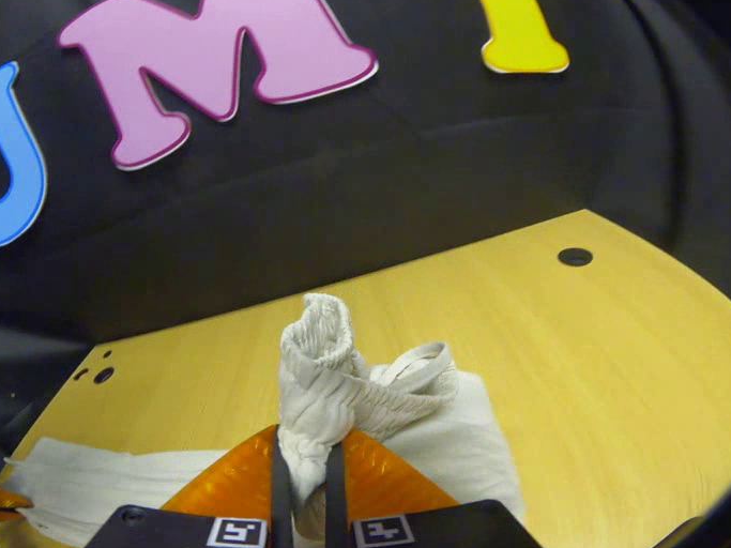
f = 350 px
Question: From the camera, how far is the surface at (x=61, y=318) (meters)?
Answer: Approximately 0.469 m.

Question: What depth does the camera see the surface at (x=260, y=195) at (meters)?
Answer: About 0.426 m from the camera.

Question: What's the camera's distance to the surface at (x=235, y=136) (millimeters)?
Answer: It's 369 mm away.

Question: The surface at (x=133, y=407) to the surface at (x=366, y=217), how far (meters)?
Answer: They're about 0.489 m apart.

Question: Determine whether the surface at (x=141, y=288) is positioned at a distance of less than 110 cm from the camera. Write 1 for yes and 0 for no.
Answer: 1

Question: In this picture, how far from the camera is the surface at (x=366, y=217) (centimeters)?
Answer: 48.3 cm from the camera.

